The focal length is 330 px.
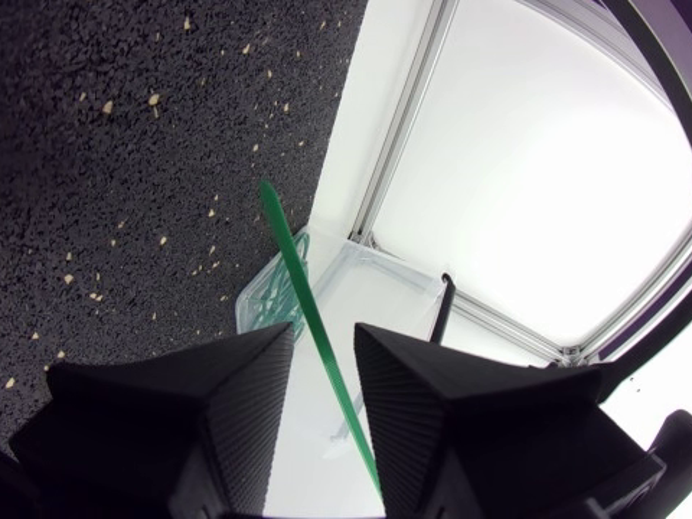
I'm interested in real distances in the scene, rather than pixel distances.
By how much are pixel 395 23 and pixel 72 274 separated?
49.2 centimetres

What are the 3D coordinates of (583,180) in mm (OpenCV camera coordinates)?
(497, -155, 538)

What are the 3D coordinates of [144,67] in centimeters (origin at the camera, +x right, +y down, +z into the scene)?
(-7.2, -6.9, 8.6)

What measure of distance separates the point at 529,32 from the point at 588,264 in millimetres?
531

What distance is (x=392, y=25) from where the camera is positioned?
38.7 centimetres

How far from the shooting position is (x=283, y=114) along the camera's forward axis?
0.200m

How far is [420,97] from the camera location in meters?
0.565

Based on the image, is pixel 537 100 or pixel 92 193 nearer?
pixel 92 193

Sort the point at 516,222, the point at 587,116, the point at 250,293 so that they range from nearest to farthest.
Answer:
the point at 250,293 < the point at 587,116 < the point at 516,222

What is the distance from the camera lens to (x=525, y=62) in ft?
1.513

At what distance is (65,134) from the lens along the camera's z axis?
71mm

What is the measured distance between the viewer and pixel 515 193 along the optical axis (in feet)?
2.057

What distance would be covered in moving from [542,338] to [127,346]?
3.178 feet

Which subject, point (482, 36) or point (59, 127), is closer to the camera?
point (59, 127)

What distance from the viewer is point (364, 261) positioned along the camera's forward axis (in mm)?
349

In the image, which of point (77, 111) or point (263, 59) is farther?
point (263, 59)

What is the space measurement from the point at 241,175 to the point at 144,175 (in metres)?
0.081

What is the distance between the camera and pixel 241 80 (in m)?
0.142

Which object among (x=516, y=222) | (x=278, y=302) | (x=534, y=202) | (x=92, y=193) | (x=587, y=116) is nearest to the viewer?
(x=92, y=193)

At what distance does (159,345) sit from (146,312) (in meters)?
0.042

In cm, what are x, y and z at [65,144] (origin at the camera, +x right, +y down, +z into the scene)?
(-9.1, -3.6, 7.3)

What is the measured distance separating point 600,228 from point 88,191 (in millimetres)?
822

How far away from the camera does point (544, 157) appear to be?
0.554 metres
